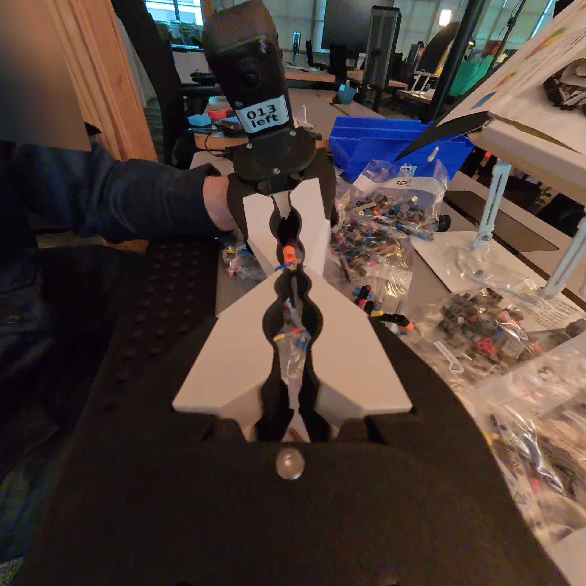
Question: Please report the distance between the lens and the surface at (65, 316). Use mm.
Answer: 361

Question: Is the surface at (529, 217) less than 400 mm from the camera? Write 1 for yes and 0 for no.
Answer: 0

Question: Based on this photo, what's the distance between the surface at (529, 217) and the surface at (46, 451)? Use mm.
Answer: 904

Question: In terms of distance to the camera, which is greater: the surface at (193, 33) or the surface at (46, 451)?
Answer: surface at (193, 33)

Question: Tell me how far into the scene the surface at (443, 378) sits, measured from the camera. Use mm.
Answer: 255

